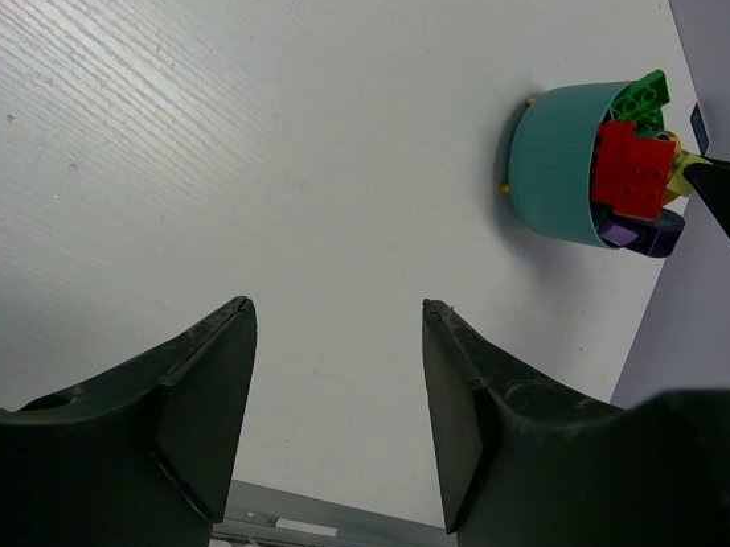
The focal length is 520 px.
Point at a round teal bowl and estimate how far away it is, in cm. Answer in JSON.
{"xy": [549, 161], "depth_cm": 44.0}
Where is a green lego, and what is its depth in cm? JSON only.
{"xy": [638, 105], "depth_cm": 43.9}
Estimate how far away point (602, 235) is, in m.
0.44
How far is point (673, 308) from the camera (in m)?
0.83
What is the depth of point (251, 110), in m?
0.32
